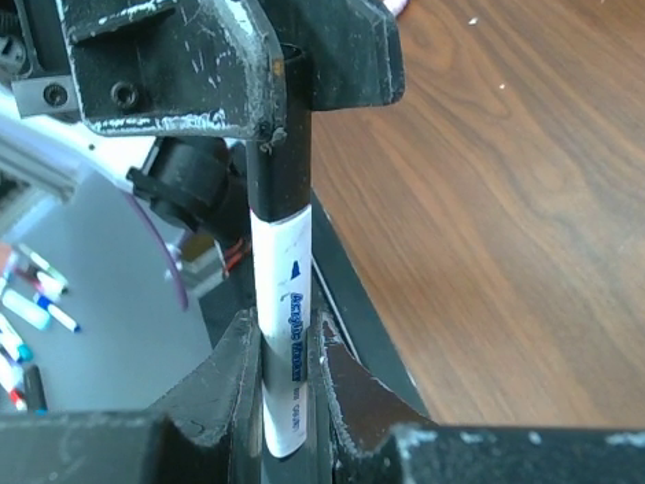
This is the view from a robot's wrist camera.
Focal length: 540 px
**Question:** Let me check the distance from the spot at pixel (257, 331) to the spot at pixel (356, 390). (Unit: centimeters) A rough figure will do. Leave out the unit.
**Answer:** 4

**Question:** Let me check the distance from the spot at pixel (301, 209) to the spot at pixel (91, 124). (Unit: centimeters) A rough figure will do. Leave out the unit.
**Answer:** 6

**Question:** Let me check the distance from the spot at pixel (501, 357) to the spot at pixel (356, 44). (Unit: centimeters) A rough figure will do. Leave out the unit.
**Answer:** 36

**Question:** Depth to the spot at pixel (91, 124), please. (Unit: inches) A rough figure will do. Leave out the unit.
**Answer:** 5

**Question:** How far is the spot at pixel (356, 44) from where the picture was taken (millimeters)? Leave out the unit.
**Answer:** 78

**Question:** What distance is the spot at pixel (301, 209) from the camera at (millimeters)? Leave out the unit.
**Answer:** 112

